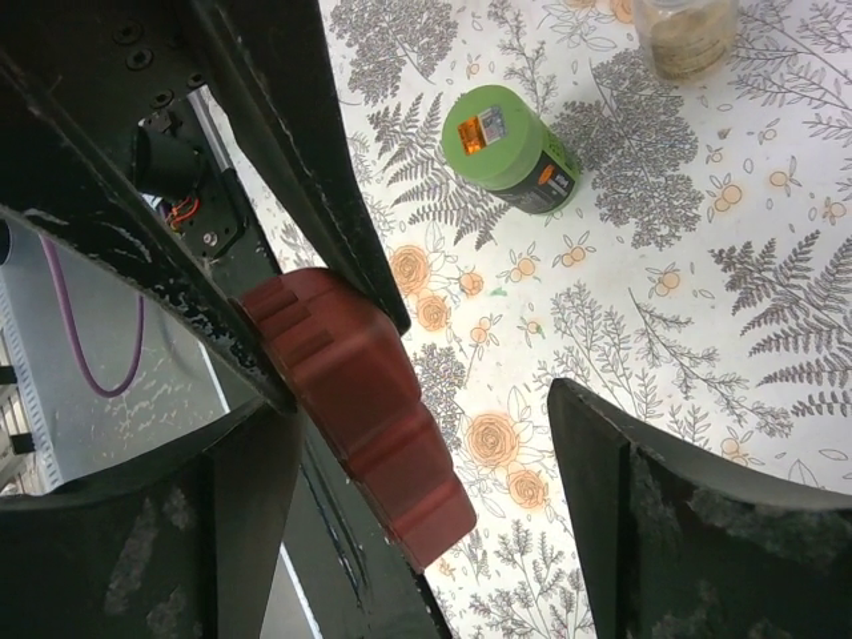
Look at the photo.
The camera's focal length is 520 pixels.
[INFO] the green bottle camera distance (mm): 267
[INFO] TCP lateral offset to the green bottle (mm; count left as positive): -37
